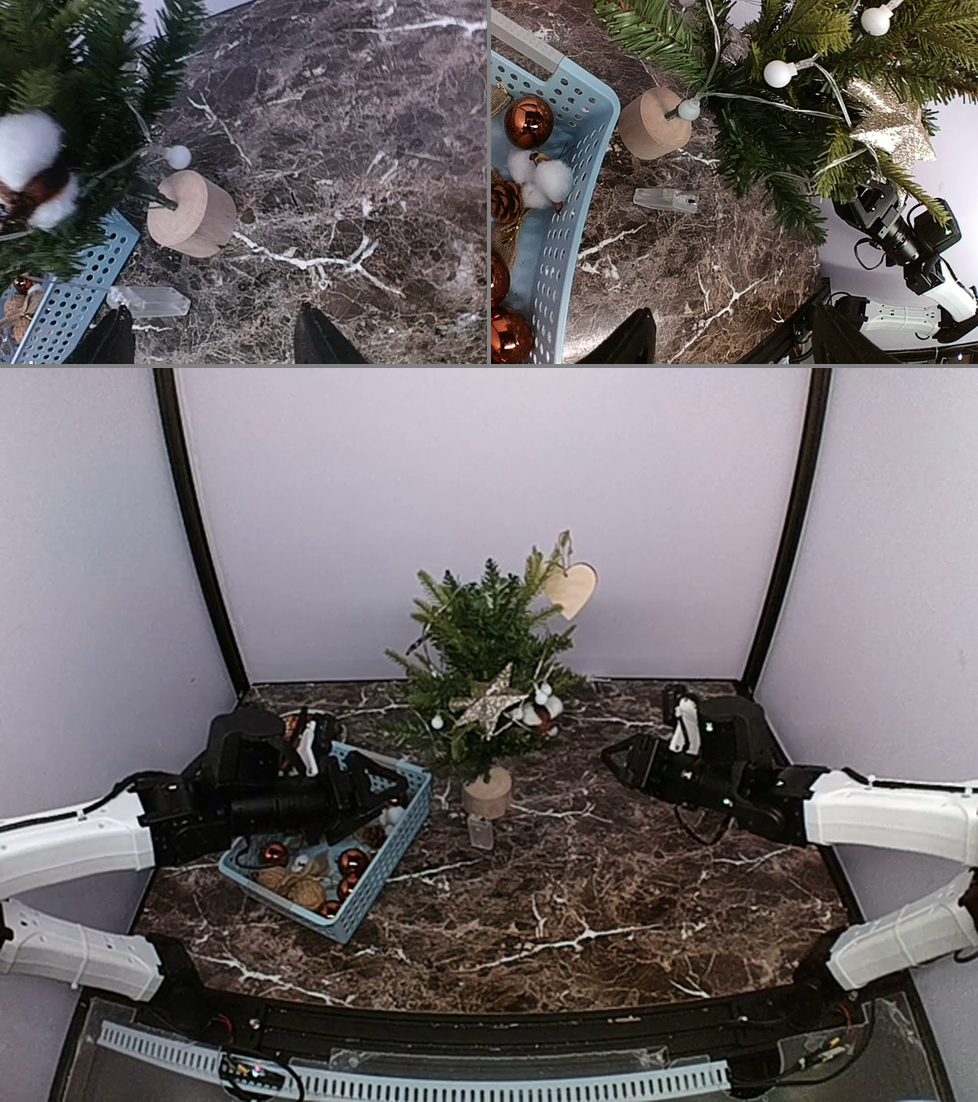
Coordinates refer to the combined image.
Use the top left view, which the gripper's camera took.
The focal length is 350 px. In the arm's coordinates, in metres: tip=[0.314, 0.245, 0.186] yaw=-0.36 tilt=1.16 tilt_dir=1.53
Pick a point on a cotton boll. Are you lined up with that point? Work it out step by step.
Cotton boll: at (23, 162)
Going straight down, the gripper lands at: (358, 336)
Error right in the image ≈ -0.064 m
Error up in the image ≈ 0.059 m
Image right, in the arm's axes = (cos(yaw), sin(yaw)) = (cos(-0.36), sin(-0.36)) = (0.936, -0.352)
Image up, in the arm's axes = (-sin(yaw), cos(yaw)) = (0.352, 0.936)
Move = error right × image right + error up × image up = -0.064 × (0.936, -0.352) + 0.059 × (0.352, 0.936) = (-0.039, 0.078) m
Goal = tip + move = (0.314, 0.245) + (-0.039, 0.078) = (0.275, 0.323) m
Length of the move = √((-0.039)² + 0.078²) = 0.087 m
Lined up (within 0.02 m)? 0.087 ≥ 0.02, so no
